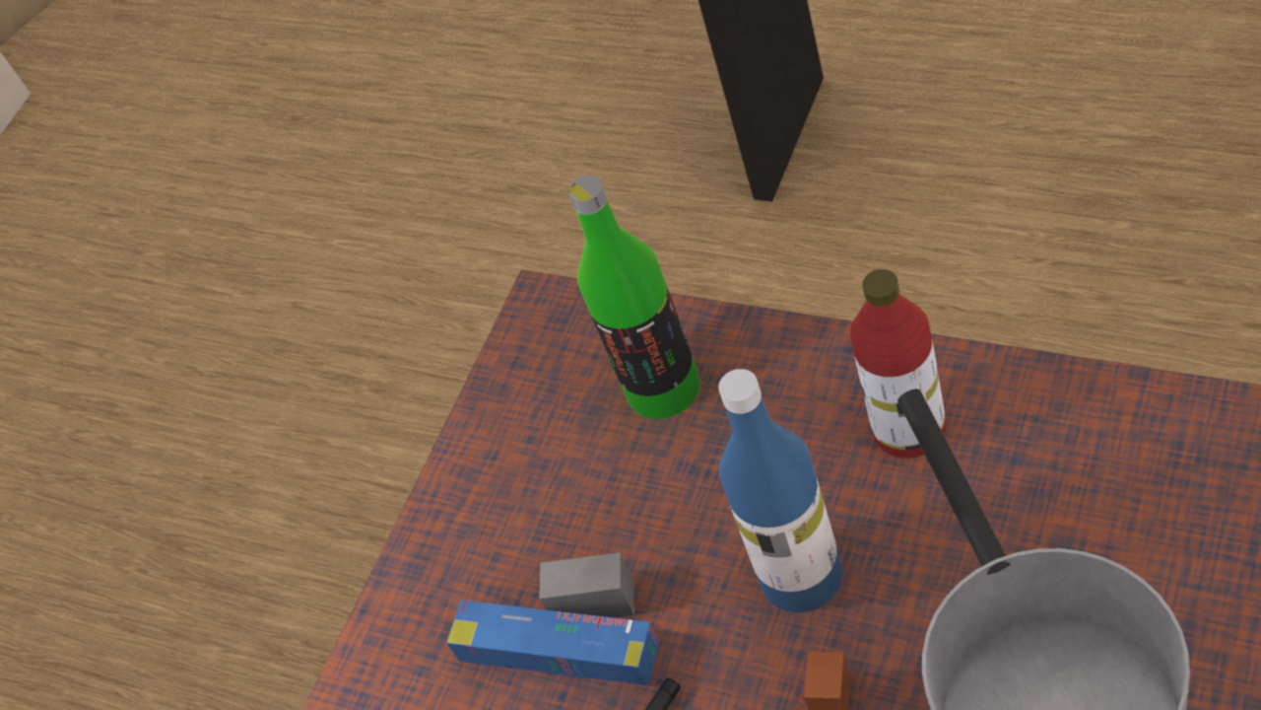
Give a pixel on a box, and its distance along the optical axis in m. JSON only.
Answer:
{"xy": [554, 642], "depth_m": 1.515}

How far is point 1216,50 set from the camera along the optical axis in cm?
297.1

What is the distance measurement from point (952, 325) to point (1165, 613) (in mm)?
1468

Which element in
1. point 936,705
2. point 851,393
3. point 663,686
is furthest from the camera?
point 851,393

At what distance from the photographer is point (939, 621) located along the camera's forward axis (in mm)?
1364

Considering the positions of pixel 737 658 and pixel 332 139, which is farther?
pixel 332 139

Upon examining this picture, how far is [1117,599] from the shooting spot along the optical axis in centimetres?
138.3

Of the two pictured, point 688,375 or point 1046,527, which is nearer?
point 1046,527

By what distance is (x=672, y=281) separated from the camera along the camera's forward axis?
2.959 m

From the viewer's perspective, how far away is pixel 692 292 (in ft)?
9.627

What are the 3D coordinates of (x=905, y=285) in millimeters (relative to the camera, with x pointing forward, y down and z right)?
(2832, -115, 457)

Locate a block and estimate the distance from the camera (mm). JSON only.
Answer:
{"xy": [588, 586], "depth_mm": 1524}

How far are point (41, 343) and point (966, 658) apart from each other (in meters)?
2.299

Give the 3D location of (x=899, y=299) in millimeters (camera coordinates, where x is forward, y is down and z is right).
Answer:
(1449, -47, 229)

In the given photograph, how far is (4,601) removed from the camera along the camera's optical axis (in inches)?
114.11

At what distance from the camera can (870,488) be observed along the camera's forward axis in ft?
5.166

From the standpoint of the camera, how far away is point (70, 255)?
3.372 meters

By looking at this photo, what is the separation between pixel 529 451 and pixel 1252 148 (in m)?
1.660

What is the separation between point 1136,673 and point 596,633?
459mm
